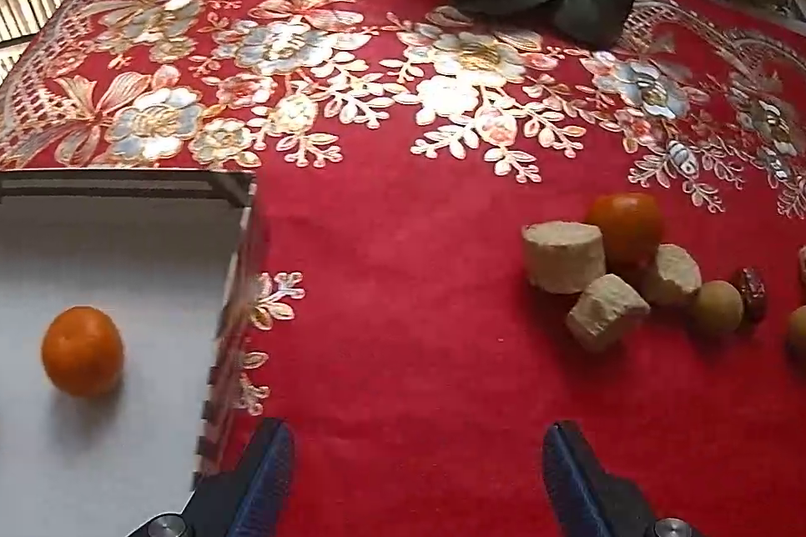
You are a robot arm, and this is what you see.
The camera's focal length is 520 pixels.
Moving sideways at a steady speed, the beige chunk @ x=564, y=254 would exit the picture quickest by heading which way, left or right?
right
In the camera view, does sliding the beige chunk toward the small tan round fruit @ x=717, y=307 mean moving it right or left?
right
